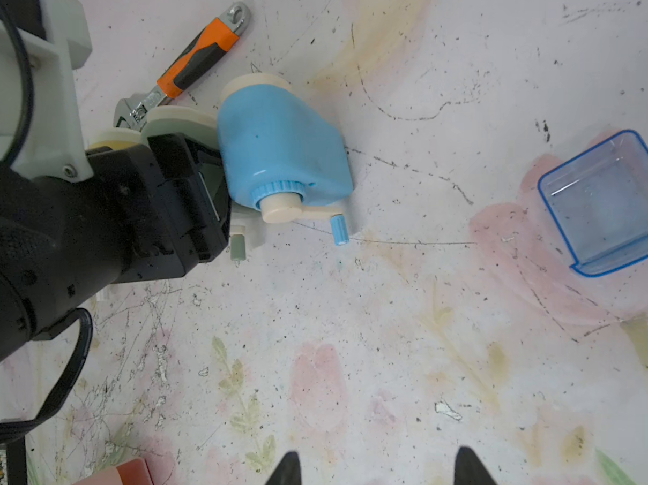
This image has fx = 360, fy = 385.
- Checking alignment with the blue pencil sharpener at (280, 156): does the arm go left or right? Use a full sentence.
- Aligning the TCP with the blue pencil sharpener at (280, 156) requires a shift to the left.
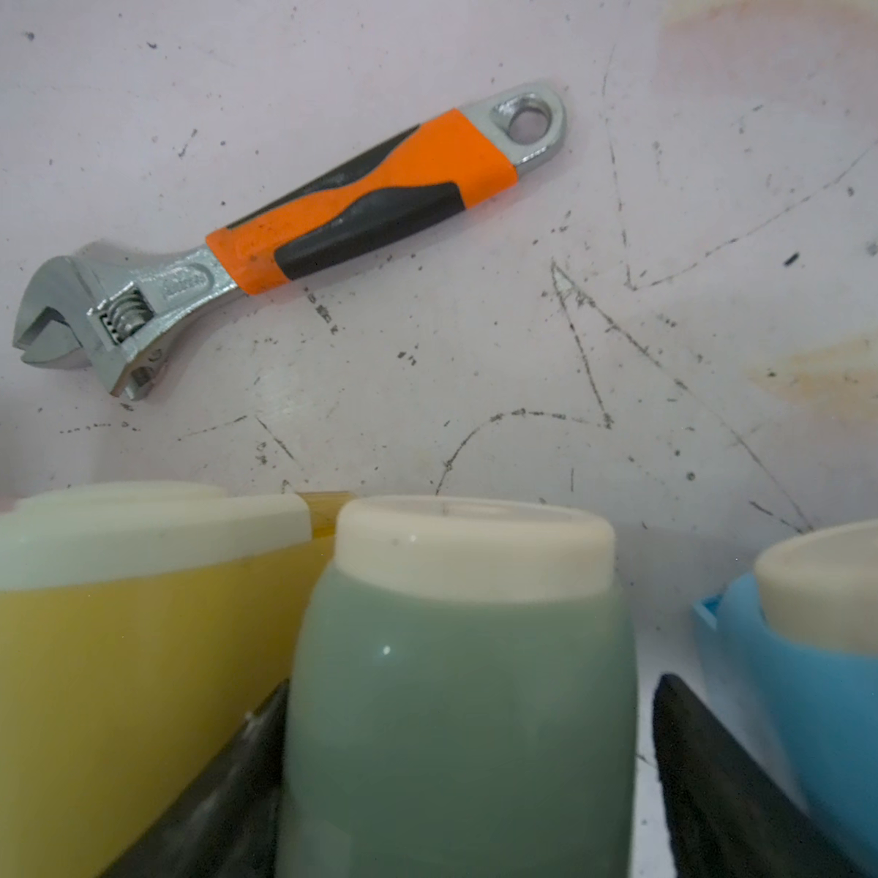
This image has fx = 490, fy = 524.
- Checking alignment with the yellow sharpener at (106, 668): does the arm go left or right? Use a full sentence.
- Aligning the TCP with the yellow sharpener at (106, 668) requires a shift to the left.
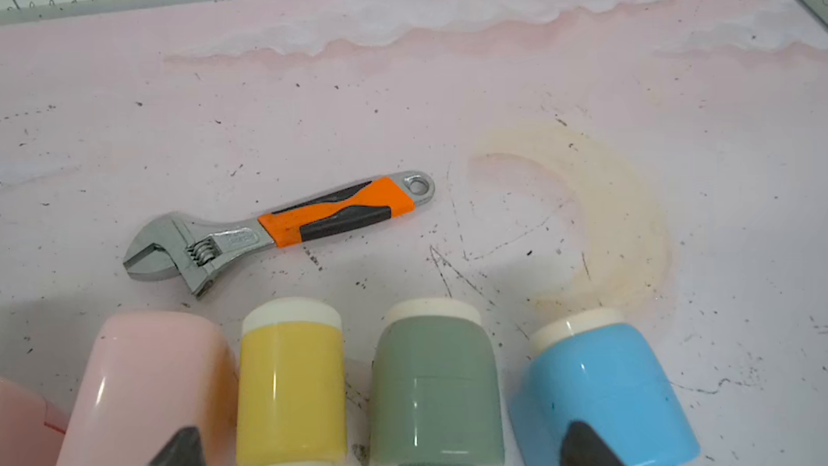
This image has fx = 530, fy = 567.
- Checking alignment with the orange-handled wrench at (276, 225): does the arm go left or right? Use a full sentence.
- Aligning the TCP with the orange-handled wrench at (276, 225) requires a shift to the left.
